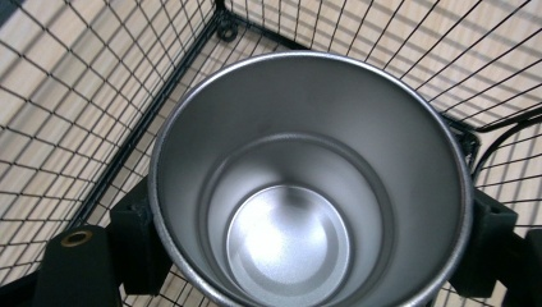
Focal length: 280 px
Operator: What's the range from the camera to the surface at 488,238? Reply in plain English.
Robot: That's 6.7cm.
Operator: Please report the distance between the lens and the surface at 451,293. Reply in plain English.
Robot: Depth: 17.1cm.
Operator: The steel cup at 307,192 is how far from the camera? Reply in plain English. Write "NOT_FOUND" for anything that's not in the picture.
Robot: 12.2cm, roughly.
